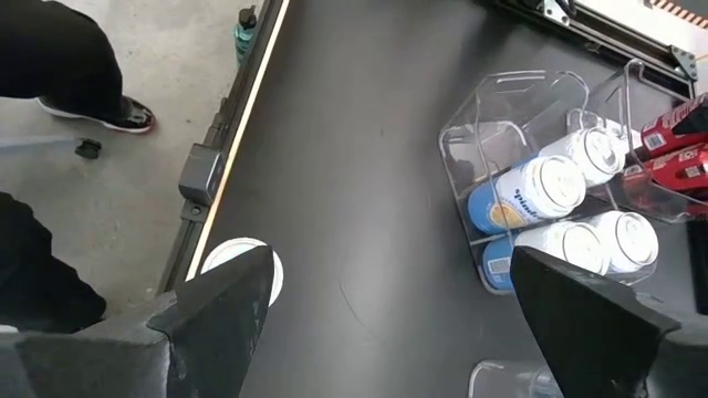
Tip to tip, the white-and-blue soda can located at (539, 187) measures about 12.7 centimeters.
